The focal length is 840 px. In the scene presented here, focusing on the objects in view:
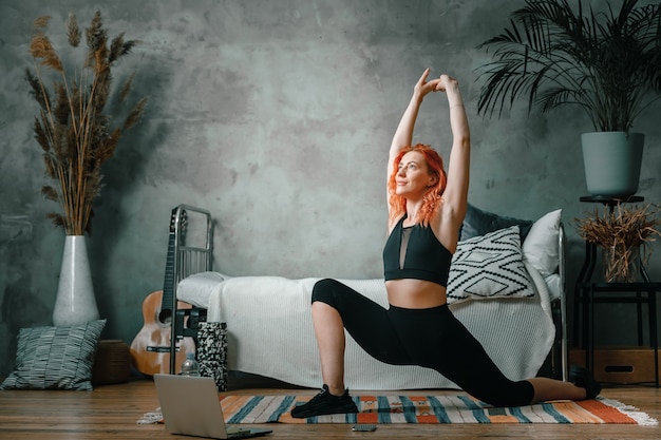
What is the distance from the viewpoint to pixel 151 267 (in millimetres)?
4805

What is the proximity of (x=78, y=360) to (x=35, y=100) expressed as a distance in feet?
5.62

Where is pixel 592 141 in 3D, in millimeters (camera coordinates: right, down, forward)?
(1341, -399, 4297)

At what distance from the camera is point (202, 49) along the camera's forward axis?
4.89 metres

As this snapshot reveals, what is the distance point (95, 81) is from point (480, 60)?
2.16 m

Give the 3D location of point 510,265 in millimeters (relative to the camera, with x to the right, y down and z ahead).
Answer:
(817, 206, 3814)

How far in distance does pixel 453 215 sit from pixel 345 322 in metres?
0.54

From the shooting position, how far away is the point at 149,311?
4582 millimetres

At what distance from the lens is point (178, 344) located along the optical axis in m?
4.42

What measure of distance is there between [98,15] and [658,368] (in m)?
3.41

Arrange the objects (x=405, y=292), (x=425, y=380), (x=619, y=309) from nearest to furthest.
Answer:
(x=405, y=292), (x=425, y=380), (x=619, y=309)

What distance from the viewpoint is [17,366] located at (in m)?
4.11

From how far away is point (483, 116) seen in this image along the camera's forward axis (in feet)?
15.6

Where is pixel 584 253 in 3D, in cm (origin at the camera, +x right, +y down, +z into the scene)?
(141, 19, 466)

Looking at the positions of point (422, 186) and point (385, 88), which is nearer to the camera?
point (422, 186)

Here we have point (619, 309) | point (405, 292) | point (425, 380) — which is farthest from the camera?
point (619, 309)

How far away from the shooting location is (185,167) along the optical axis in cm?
486

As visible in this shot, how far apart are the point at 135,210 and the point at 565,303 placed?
2.46 metres

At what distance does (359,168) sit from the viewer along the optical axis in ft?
15.8

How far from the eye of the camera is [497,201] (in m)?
4.73

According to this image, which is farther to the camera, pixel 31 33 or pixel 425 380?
pixel 31 33

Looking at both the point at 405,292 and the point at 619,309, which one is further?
the point at 619,309

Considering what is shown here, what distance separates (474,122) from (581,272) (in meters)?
1.03
